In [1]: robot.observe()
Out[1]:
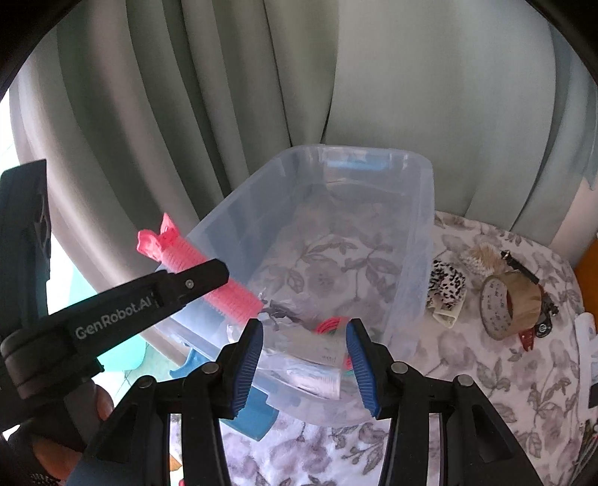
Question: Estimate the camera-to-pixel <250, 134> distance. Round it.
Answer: around 13in

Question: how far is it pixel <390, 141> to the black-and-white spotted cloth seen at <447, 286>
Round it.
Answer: around 9in

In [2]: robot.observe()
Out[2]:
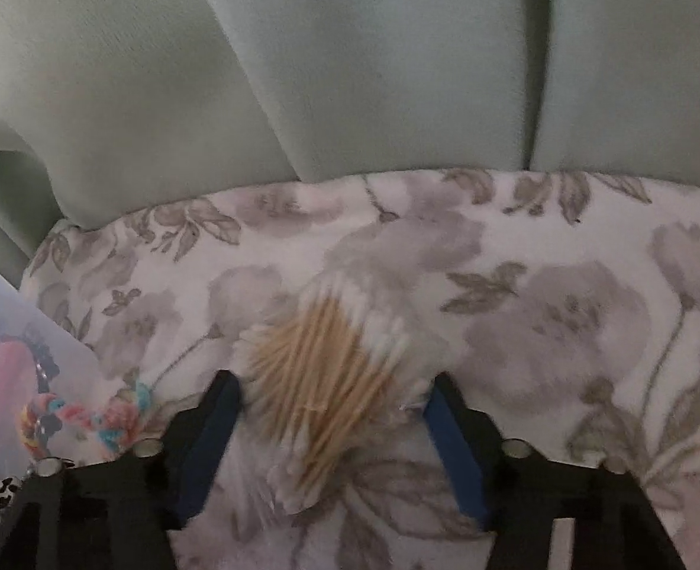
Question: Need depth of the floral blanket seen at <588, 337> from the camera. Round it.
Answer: around 4in

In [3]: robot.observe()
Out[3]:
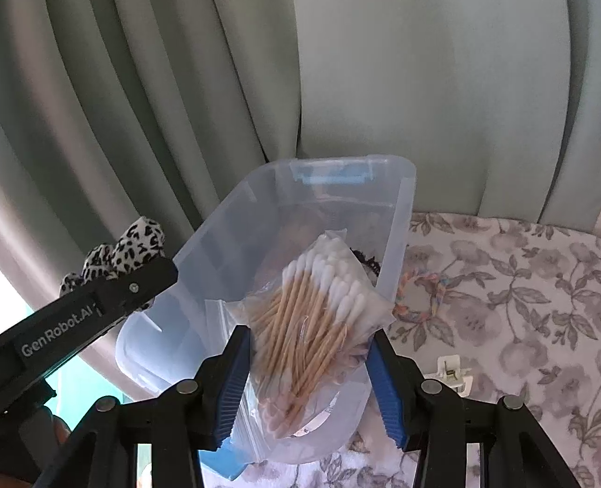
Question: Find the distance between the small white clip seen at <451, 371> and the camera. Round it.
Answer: around 9in

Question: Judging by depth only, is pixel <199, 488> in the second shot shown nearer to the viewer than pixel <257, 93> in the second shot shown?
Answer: yes

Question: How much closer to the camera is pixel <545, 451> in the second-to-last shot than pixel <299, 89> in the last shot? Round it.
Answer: 10in

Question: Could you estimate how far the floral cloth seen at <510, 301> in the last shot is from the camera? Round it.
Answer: around 11in

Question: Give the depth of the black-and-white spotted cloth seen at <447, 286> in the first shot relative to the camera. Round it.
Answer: around 9in

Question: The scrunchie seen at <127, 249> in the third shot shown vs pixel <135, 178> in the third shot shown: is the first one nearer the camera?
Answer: yes

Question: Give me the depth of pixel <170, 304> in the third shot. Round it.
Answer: around 10in

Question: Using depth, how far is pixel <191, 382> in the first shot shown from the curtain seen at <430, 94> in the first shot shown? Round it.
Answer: around 15in

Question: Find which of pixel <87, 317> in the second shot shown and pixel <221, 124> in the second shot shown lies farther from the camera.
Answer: pixel <87, 317> in the second shot shown

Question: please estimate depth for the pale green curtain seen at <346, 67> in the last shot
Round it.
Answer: around 11in

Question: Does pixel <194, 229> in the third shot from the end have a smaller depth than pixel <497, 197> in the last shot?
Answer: yes

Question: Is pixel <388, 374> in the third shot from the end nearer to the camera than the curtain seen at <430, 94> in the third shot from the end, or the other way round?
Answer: pixel <388, 374> in the third shot from the end

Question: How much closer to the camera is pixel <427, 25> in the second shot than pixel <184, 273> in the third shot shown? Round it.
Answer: 7in

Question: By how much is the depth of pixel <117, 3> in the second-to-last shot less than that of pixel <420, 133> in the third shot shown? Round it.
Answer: 9in

